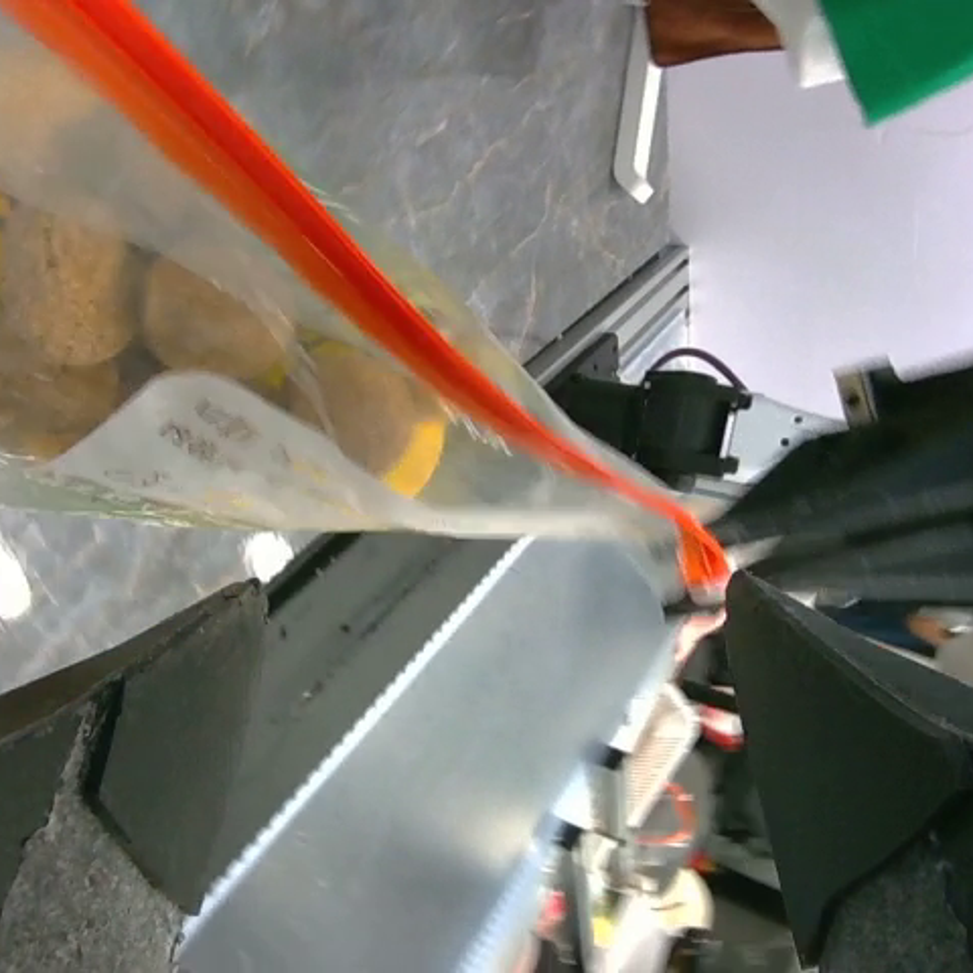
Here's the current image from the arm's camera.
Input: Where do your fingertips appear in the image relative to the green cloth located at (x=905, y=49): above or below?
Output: below
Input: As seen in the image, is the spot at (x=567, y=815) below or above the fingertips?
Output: below
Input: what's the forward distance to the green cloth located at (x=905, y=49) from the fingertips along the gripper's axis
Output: 274 mm
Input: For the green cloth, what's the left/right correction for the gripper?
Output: 173 mm right
